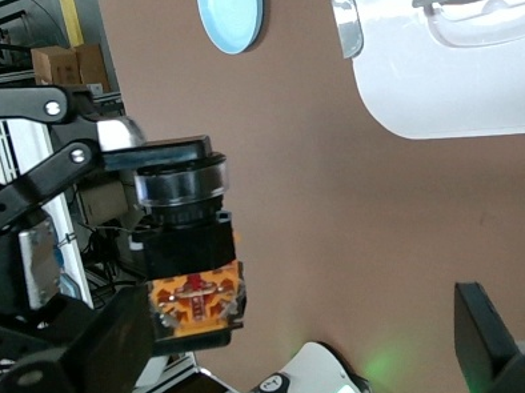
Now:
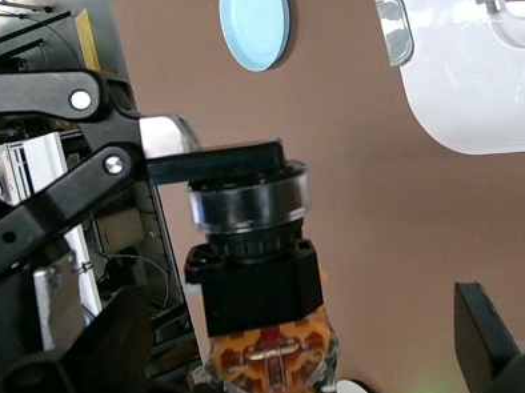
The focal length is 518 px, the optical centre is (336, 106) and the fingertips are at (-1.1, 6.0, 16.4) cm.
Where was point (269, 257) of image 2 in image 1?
[195, 224]
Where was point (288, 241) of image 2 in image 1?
[209, 213]
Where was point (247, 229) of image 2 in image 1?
[178, 203]
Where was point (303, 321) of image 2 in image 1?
[218, 271]
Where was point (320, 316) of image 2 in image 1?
[233, 267]
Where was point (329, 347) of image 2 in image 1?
[238, 289]
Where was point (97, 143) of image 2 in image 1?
[66, 139]
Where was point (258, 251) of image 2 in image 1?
[185, 220]
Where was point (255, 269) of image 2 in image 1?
[182, 232]
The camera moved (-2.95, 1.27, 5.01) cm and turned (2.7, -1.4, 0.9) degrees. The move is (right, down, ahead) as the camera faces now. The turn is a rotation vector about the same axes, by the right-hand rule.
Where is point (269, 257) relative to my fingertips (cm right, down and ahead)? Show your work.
In image 1: (195, 224)
Lens distortion: small
With the camera's turn undone = (195, 224) rotated by (-2.7, 1.4, -0.9) degrees = (209, 251)
Parallax in x = 209 − 269 = -60 px
Pixels from centre = 209 − 336 = -127 px
Depth = (focal length × move right − pixels from centre × move ahead) / parallax = (518 × (-2.95) − (-127) × 5.01) / (-60) = (-1528.1 − (-636.27)) / (-60) = -891.83 / (-60) = 14.9 cm
Right of the camera = (x − centre x) × depth / focal length = (269 − 336) × 14.9 / 518 = -1.9 cm
Down from the camera = (y − centre y) × depth / focal length = (257 − 106) × 14.9 / 518 = 4.3 cm
From the fingertips = (right, down, depth) − fingertips = (-1.9, 4.3, 14.9) − (-1.1, 6.0, 16.4) = (-0.8, -1.7, -1.5) cm
Would closing now pinch that exact spot? maybe
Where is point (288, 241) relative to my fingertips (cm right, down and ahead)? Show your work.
In image 1: (209, 213)
Lens distortion: small
With the camera's turn undone = (209, 213) rotated by (-2.7, 1.4, -0.9) degrees = (223, 240)
Parallax in x = 223 − 288 = -65 px
Pixels from centre = 223 − 336 = -113 px
Depth = (focal length × move right − pixels from centre × move ahead) / parallax = (518 × (-2.95) − (-113) × 5.01) / (-65) = (-1528.1 − (-566.13)) / (-65) = -961.97 / (-65) = 14.8 cm
Right of the camera = (x − centre x) × depth / focal length = (288 − 336) × 14.8 / 518 = -1.4 cm
Down from the camera = (y − centre y) × depth / focal length = (241 − 106) × 14.8 / 518 = 3.9 cm
From the fingertips = (right, down, depth) − fingertips = (-1.4, 3.9, 14.8) − (-1.1, 6.0, 16.4) = (-0.3, -2.1, -1.6) cm
Would closing now pinch that exact spot? no
